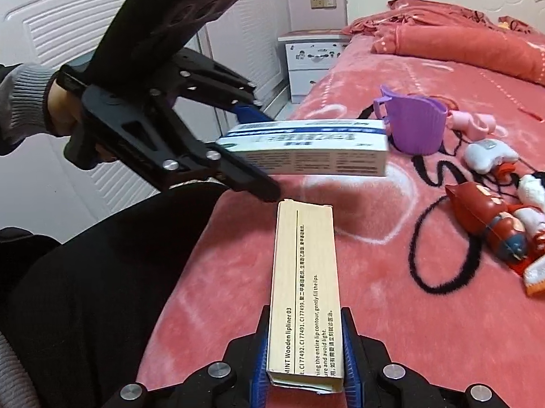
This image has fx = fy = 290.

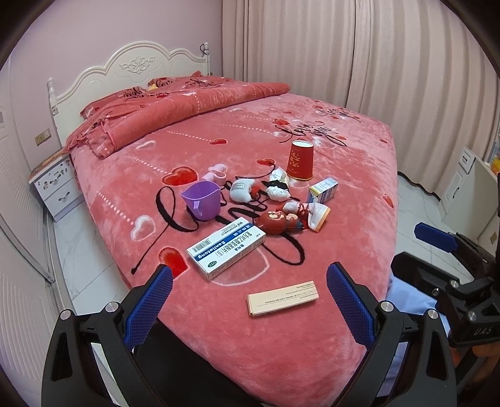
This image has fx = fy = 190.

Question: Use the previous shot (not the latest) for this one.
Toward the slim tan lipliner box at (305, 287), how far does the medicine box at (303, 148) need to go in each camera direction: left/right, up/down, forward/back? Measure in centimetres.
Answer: right: 0.1, then down: 7.0, then back: 4.4

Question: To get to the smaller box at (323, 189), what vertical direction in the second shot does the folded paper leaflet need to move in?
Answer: up

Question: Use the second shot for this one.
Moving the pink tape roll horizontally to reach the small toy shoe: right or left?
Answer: right

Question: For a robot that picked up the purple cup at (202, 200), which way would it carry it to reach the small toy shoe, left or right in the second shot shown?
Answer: right

